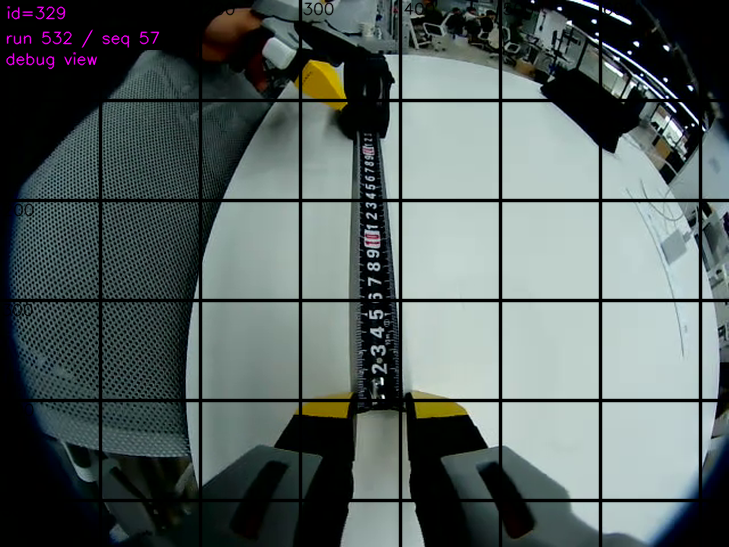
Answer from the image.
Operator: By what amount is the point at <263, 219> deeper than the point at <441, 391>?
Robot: The point at <263, 219> is farther from the camera than the point at <441, 391> by 51 millimeters.
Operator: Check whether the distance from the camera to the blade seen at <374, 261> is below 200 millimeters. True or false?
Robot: True.
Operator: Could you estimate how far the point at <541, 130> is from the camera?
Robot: The camera sees the point at <541, 130> at a depth of 246 millimeters.
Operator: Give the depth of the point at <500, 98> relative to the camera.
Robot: The point at <500, 98> appears at a camera distance of 284 millimeters.
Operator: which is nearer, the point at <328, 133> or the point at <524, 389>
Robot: Between the point at <328, 133> and the point at <524, 389>, the one that comes first in depth is the point at <524, 389>.
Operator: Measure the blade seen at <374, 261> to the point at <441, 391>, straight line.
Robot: Taking depth into account, the blade seen at <374, 261> and the point at <441, 391> are 87 millimeters apart.
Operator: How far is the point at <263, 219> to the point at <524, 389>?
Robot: Between the point at <263, 219> and the point at <524, 389>, the distance is 225 millimeters.
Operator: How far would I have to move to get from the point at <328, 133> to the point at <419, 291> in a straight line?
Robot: The straight-line distance between the point at <328, 133> and the point at <419, 291> is 194 millimeters.
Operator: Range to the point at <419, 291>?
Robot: The distance from the camera to the point at <419, 291> comes out to 149 millimeters.
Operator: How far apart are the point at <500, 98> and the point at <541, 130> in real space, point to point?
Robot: A string stretched from the point at <500, 98> to the point at <541, 130> would measure 100 millimeters.
